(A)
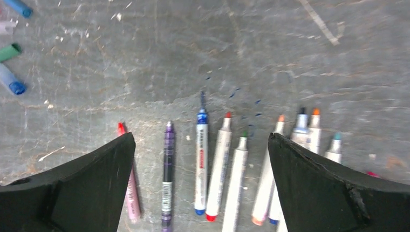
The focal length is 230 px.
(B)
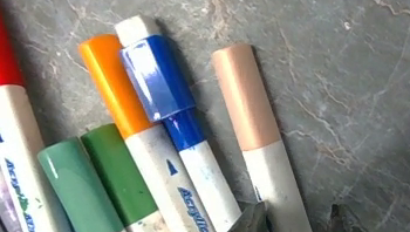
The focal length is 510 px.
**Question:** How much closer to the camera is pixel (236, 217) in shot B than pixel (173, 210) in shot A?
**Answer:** 97 mm

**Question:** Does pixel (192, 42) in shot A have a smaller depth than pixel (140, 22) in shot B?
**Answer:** no

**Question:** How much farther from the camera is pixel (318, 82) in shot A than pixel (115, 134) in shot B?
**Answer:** 84 mm

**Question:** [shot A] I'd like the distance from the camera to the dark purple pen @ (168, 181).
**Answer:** 242 mm

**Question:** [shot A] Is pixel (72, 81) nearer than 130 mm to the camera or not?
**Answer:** no

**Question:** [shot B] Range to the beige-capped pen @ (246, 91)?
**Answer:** 150 mm

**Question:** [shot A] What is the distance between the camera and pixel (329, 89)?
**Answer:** 243 mm

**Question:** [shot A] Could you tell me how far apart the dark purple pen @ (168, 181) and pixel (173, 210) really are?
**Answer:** 33 mm

